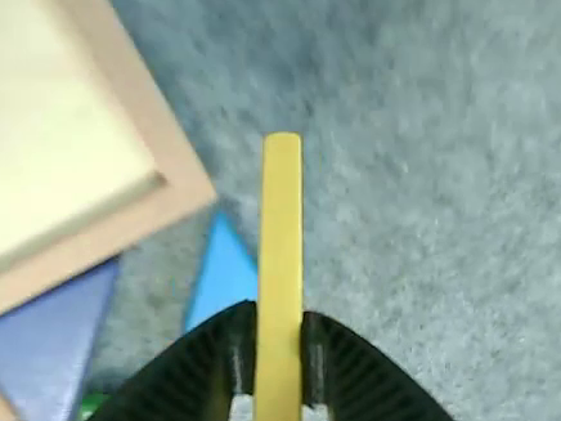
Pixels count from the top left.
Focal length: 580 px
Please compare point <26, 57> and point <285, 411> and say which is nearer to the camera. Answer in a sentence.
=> Comparing how far point <26, 57> and point <285, 411> are from the camera, the nearer is point <285, 411>.
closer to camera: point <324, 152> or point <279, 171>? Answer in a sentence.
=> Comparing how far point <324, 152> and point <279, 171> are from the camera, the nearer is point <279, 171>.
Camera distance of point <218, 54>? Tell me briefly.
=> Judging by eye, point <218, 54> is 0.163m from the camera.
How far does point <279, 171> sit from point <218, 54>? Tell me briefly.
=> Between point <218, 54> and point <279, 171>, the distance is 0.052m.
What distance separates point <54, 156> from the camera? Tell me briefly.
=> The distance from the camera to point <54, 156> is 0.161m.
